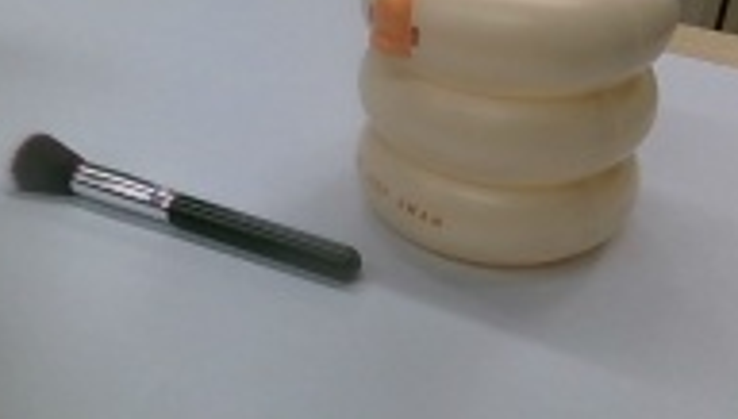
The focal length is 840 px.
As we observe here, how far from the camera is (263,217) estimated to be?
314 mm

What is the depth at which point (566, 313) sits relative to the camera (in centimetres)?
27.8

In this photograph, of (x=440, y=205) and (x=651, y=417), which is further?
(x=440, y=205)

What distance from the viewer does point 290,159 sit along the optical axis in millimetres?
351

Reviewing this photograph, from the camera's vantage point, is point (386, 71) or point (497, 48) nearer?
point (497, 48)

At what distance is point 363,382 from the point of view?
24.7 cm

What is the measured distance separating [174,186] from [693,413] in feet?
0.649

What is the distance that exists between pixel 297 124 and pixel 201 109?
4.8 centimetres

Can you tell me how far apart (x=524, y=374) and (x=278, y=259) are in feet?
0.294

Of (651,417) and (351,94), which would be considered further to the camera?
(351,94)

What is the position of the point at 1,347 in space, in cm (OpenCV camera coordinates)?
(-11.3, 4.3, 25.0)

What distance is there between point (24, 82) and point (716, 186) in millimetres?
319

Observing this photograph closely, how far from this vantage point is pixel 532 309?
27.8cm

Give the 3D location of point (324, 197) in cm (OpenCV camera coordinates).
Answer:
(-1.8, -0.5, 32.6)

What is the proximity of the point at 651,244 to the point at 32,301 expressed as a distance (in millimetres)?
217

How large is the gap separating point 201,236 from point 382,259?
66 millimetres

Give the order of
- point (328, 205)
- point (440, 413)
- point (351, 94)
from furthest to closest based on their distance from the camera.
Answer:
point (351, 94) → point (328, 205) → point (440, 413)

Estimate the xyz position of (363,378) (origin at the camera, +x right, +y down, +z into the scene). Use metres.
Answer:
(-0.002, 0.049, 0.249)

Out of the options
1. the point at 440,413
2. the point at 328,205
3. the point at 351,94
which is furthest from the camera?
the point at 351,94

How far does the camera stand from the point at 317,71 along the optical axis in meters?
0.424

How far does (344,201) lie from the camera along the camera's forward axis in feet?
1.066

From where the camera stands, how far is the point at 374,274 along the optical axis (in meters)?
0.289

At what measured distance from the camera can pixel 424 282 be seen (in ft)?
0.944
